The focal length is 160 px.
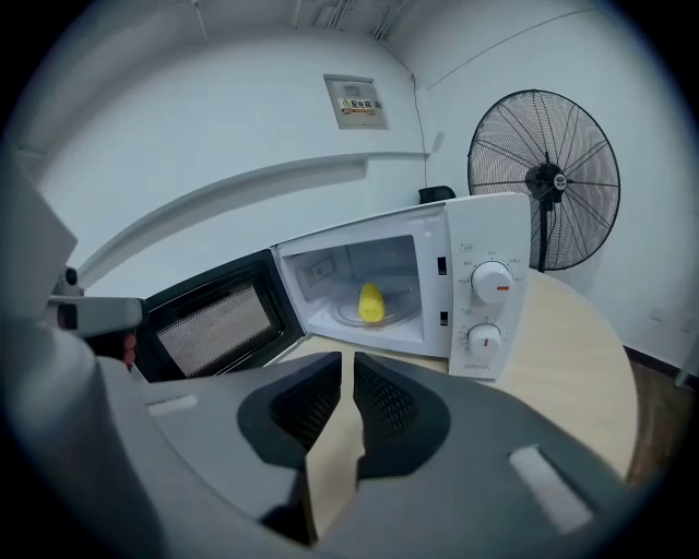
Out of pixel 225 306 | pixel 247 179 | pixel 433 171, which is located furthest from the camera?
pixel 433 171

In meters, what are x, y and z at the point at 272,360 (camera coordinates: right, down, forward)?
(-0.182, 0.200, 0.343)

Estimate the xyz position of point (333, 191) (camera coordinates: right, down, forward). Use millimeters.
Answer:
(-125, -645, 1181)

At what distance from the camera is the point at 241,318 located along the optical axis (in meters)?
0.31

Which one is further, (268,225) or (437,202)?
(268,225)

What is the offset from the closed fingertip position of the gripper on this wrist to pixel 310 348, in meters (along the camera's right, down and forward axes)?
(-0.089, 0.127, 0.275)

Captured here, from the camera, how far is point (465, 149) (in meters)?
0.98

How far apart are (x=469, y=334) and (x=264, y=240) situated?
3.943 feet

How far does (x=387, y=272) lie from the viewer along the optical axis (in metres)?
0.54

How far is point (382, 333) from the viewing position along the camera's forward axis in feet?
1.00

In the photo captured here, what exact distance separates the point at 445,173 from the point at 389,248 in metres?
1.32

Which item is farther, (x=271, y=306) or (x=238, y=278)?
(x=271, y=306)

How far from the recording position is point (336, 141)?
0.96 meters

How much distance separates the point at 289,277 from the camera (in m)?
0.37

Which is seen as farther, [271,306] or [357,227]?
[271,306]

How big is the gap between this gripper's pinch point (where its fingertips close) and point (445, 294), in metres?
0.17

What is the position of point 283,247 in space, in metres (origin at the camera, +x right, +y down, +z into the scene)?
(-0.142, -0.061, 0.337)

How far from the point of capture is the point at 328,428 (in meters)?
0.19

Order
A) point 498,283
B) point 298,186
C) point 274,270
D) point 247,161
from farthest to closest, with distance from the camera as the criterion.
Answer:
point 298,186 > point 247,161 > point 274,270 > point 498,283

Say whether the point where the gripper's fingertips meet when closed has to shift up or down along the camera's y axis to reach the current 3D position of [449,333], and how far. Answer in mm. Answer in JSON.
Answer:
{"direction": "down", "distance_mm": 33}

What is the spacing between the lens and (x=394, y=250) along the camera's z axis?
19.32 inches

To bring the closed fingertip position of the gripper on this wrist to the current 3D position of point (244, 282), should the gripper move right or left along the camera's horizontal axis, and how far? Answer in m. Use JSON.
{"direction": "left", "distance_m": 0.213}

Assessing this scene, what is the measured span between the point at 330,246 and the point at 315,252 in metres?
0.20

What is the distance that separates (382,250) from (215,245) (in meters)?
1.11

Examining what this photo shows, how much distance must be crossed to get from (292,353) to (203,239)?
1.09m

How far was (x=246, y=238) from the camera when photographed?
1012 mm

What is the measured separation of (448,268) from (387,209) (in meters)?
1.22
